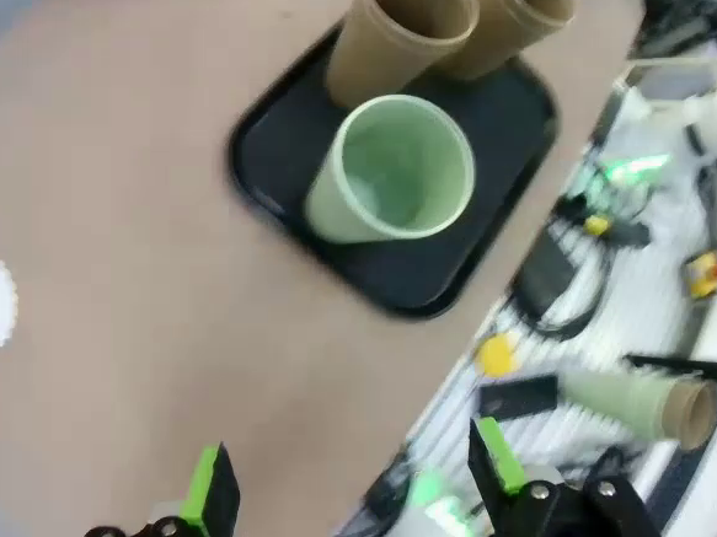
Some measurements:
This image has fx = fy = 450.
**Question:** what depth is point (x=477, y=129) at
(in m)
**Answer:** Estimated at 0.447m.

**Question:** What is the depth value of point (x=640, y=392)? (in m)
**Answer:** About 0.494m from the camera.

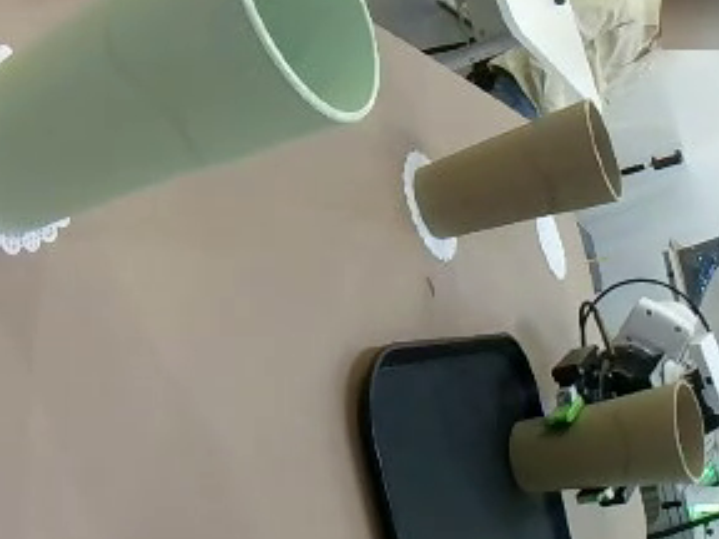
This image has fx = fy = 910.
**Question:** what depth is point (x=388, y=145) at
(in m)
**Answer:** Estimated at 0.725m.

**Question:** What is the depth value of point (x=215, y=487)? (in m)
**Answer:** About 0.423m from the camera.

